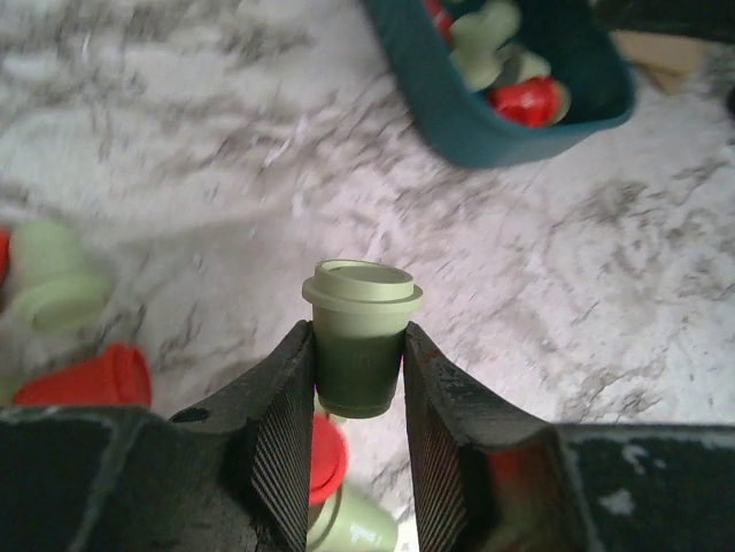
[request] Does point x=383, y=349 or point x=118, y=136 sit farther from the camera?
[reply] point x=118, y=136
[request] I want to know how far point x=603, y=94 is from the camera. In m, please.
[reply] 0.338
[request] From where this photo was taken, how far away is point x=410, y=89 in m?
[reply] 0.307
[request] Okay, point x=727, y=163 versus point x=64, y=330: which one's closer to the camera?
[reply] point x=64, y=330
